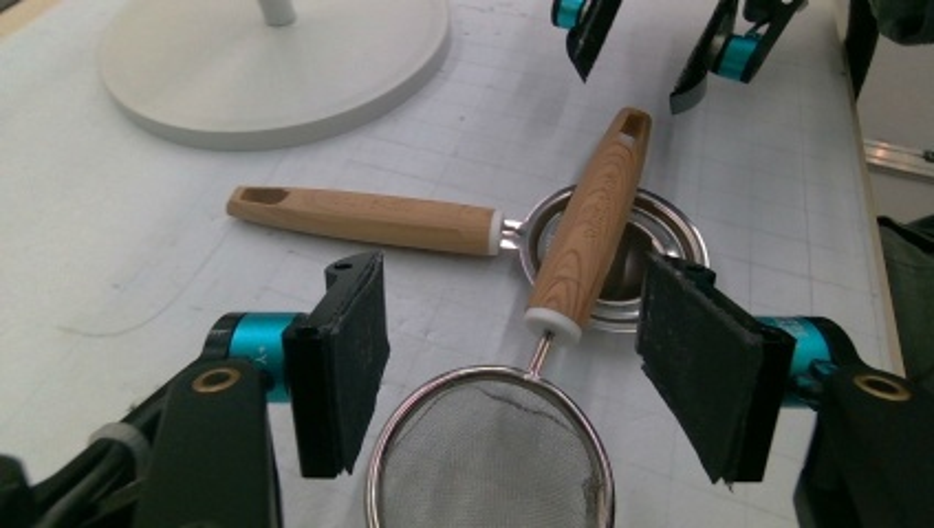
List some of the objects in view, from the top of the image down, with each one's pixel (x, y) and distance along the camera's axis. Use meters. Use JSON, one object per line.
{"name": "white round base", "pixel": [199, 73], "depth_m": 0.262}
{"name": "mesh strainer", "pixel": [481, 447], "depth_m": 0.163}

